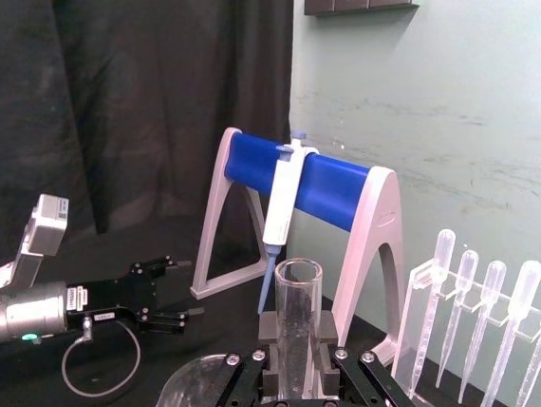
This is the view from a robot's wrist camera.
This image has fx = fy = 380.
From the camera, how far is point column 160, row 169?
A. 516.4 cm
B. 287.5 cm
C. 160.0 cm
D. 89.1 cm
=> D
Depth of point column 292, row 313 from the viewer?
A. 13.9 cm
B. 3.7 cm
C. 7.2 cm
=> A
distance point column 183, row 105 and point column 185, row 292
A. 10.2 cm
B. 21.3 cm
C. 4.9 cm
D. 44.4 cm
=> D
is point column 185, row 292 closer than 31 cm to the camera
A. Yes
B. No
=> B
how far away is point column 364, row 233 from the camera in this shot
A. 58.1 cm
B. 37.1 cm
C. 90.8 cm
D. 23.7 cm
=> B
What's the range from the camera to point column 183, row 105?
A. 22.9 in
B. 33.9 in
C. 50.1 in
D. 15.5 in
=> B
